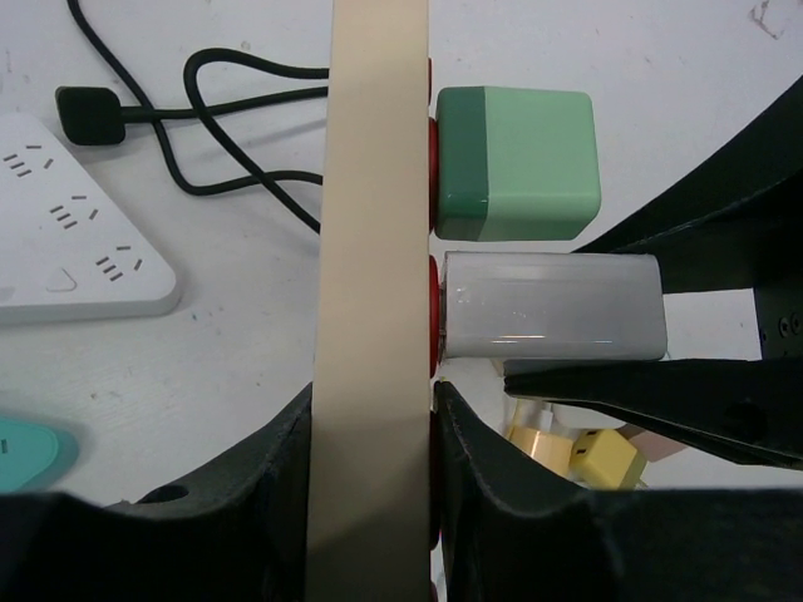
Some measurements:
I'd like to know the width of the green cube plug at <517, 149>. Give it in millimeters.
Approximately 44 millimeters

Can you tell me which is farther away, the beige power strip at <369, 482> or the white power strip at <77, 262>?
The white power strip

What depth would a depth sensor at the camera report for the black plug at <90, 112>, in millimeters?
Approximately 309 millimeters

